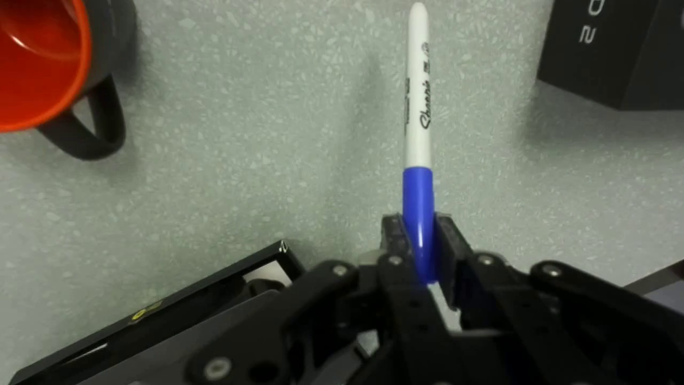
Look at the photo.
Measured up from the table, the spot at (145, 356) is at 5 cm.
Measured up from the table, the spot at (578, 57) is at 4 cm.
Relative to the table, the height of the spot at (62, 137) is 7 cm.
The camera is 25 cm above the table.
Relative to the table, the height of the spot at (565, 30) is 2 cm.
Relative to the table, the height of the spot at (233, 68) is 0 cm.
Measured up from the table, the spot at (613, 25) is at 6 cm.
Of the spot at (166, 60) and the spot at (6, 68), the spot at (6, 68) is higher.
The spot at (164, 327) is 3 cm above the table.
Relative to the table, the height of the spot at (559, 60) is 2 cm.
